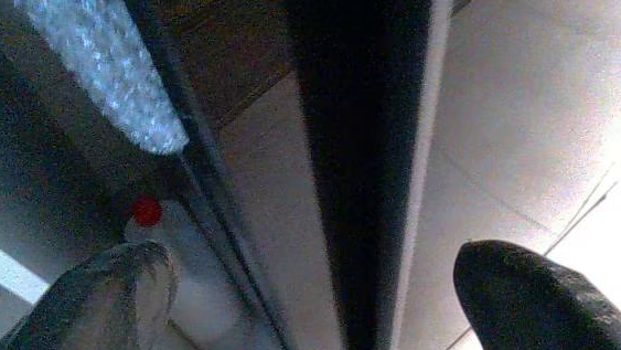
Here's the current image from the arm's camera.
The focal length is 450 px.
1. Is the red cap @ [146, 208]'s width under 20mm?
no
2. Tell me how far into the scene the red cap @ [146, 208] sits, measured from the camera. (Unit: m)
0.560m
